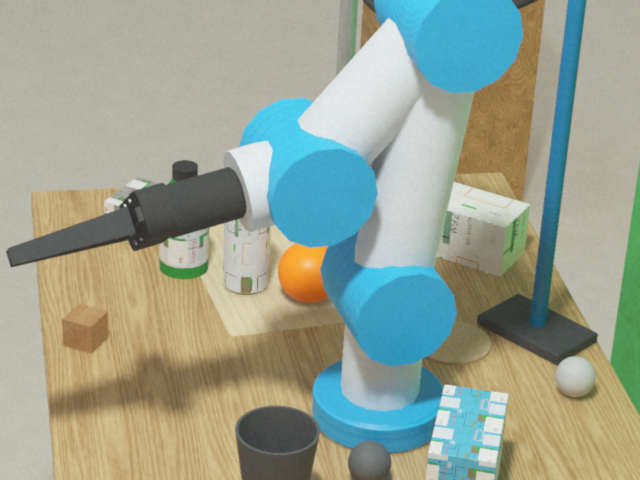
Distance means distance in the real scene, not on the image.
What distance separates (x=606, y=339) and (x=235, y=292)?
167.2 cm

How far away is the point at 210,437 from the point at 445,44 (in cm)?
48.6

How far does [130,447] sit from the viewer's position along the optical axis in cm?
183.4

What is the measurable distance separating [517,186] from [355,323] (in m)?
2.340

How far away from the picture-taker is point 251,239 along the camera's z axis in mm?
2061

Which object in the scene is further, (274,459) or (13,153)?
(13,153)

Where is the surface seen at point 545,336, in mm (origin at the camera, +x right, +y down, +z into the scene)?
(249, 107, 2024)

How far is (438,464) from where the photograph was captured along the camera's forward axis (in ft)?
5.640

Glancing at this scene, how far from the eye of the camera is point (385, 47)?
1.679 meters

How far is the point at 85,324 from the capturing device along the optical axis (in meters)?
1.964

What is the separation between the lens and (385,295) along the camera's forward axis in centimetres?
175.7

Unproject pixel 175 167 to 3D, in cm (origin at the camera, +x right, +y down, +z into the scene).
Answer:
(-16.4, -8.2, 208.0)

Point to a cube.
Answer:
[85, 328]

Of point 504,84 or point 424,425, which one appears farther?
point 504,84

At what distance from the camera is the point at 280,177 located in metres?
1.679

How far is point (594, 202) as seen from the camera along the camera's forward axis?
4.133 m

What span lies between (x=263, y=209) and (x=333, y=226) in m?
0.069

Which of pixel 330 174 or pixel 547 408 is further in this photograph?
pixel 547 408
